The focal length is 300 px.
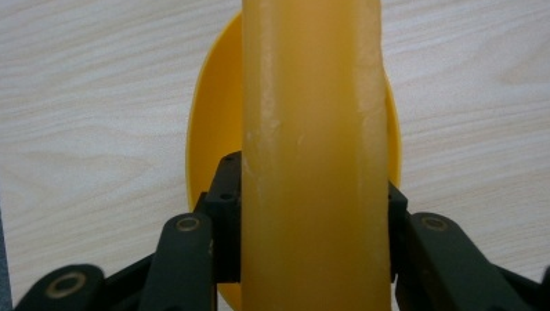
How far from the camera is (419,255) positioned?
6.5 cm

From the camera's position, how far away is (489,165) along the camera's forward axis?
0.164m

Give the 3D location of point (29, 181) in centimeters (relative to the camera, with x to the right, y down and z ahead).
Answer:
(-13.4, 1.4, 15.9)

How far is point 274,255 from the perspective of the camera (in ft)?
0.214

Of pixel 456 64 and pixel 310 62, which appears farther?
pixel 456 64

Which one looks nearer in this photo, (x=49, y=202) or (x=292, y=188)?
(x=292, y=188)

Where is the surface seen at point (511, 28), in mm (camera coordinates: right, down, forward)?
(136, -73, 173)

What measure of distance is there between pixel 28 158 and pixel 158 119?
0.074 meters

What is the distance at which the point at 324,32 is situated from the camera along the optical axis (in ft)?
0.212

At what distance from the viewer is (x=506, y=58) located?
0.171 m

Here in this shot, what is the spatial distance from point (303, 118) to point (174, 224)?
1.58 inches

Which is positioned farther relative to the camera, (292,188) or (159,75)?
(159,75)

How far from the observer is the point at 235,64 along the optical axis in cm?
10.3

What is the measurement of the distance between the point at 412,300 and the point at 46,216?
17.8cm

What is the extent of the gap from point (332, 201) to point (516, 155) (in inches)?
6.16

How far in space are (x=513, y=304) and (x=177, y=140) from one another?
0.491 ft

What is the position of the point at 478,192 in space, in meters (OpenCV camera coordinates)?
(0.109, 0.020, 0.163)

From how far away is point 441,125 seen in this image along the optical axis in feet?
0.545

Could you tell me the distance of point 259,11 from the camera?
6.7cm

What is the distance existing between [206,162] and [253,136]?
0.109 feet

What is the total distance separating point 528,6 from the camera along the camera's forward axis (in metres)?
0.175
